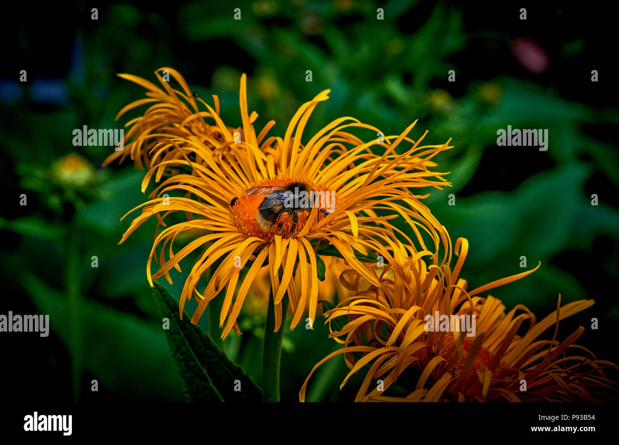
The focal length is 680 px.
farther from viewpoint the flower center disc @ 284,217 vs the flower stem @ 74,305 - the flower stem
farther from viewpoint the serrated green leaf @ 202,358 vs the green leaf @ 112,343 - the green leaf
farther from viewpoint the surface at 496,3 vs the wilted orange flower @ 284,238 - the surface at 496,3
estimated depth of the surface at 513,379 - 18 centimeters
